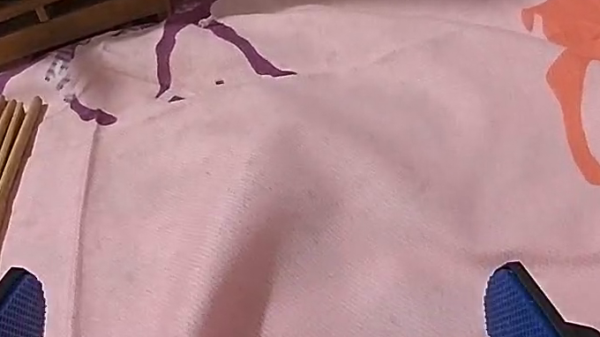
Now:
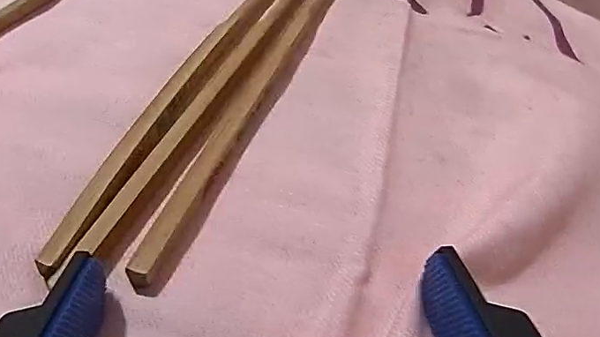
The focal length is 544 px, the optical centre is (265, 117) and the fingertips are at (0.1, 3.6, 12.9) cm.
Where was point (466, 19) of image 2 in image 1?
[155, 103]
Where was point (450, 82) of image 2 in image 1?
[137, 187]
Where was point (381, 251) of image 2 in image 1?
out of view
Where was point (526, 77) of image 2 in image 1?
[209, 137]
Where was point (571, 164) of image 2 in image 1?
[240, 222]
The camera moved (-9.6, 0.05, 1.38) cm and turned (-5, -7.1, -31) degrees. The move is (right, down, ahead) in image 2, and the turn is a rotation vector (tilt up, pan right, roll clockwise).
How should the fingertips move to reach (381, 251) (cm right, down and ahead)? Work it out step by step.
Match in image 1: out of view, so can't triangulate
Depth by eye ≈ 13.5 cm
Right of the camera ≈ 3.0 cm
Down from the camera ≈ 3.5 cm
From the fingertips = (right, down, depth) - fingertips = (3.0, 3.5, 13.5) - (0.1, 3.6, 12.9) = (2.9, -0.1, 0.6) cm
If I closed now, would that point be between the fingertips? maybe
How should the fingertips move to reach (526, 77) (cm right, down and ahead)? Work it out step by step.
Match in image 1: (209, 137)
Lens distortion: too large to triangulate
Depth by eye ≈ 20.0 cm
Right of the camera ≈ 10.4 cm
Down from the camera ≈ -1.6 cm
From the fingertips = (right, down, depth) - fingertips = (10.4, -1.6, 20.0) - (0.1, 3.6, 12.9) = (10.3, -5.2, 7.1) cm
If I closed now, would that point be between the fingertips? no
